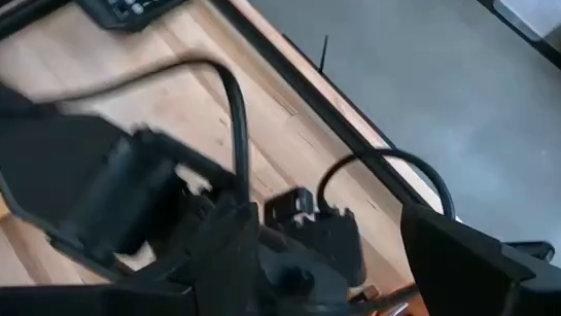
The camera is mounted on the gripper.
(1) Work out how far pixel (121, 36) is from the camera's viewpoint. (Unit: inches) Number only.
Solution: 20.4
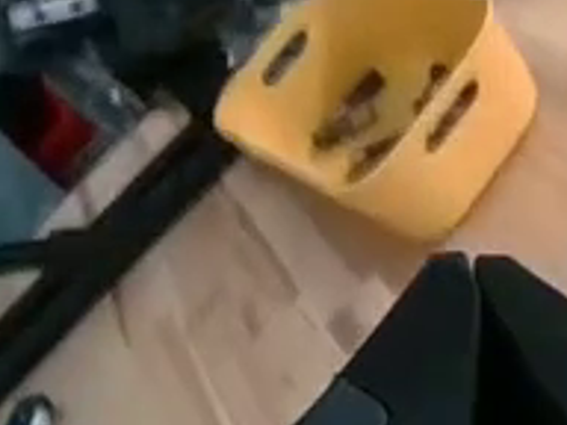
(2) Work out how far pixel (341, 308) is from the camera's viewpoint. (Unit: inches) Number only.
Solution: 22.9
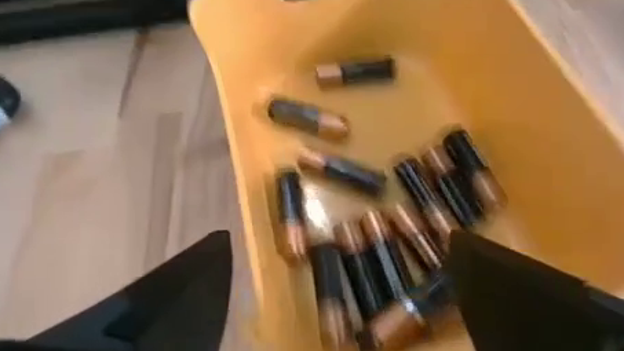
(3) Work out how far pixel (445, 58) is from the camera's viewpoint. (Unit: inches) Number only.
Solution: 10.3
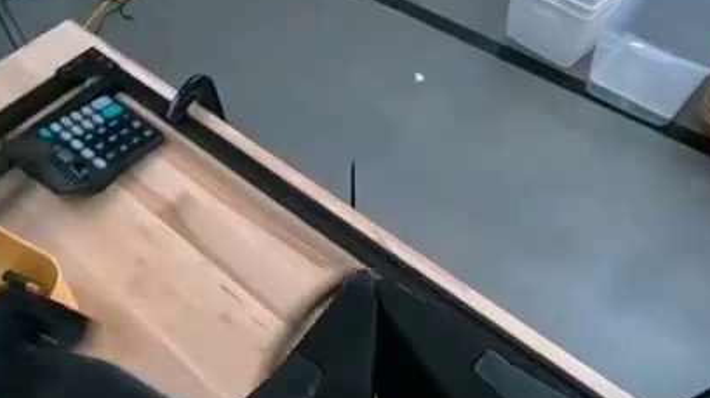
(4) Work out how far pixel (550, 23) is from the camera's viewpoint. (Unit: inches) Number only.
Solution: 73.6
